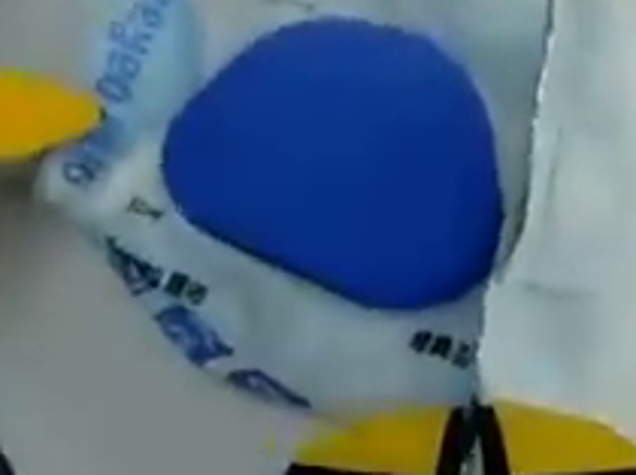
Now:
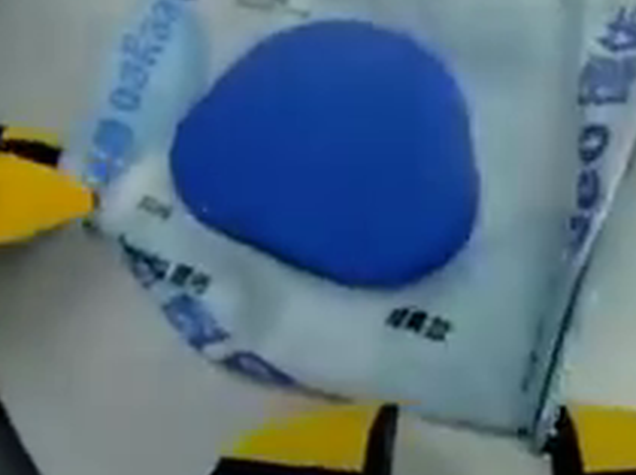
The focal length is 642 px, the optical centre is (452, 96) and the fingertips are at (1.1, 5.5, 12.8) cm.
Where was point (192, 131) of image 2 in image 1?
[186, 129]
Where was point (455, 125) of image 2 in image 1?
[478, 144]
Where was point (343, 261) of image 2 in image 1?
[358, 280]
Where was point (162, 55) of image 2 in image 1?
[153, 44]
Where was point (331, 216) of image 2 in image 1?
[344, 231]
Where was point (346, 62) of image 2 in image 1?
[358, 64]
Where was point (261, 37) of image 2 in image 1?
[263, 31]
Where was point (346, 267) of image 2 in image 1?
[362, 286]
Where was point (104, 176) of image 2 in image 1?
[88, 171]
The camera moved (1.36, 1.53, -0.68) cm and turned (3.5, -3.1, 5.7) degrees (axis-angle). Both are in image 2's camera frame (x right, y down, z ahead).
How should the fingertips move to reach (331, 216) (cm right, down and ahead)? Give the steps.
Match in image 1: (344, 231)
Lens distortion: small
With the camera's turn undone = (344, 231) rotated by (-3.5, 3.1, -5.7) degrees = (394, 280)
Disparity in y = 280 - 216 = 64 px
Pixels from centre = 280 - 96 = 184 px
Depth = (focal length · move down - pixels from centre · move ahead) / disparity = (642 · 1.53 - 184 · (-0.68)) / 64 = (982.26 - (-125.12)) / 64 = 1107.38 / 64 = 17.3 cm
Right of the camera ≈ -3.4 cm
Down from the camera ≈ 3.3 cm
From the fingertips = (right, down, depth) - fingertips = (-3.4, 3.3, 17.3) - (1.1, 5.5, 12.8) = (-4.5, -2.2, 4.5) cm
Is that point where the fingertips would close? no
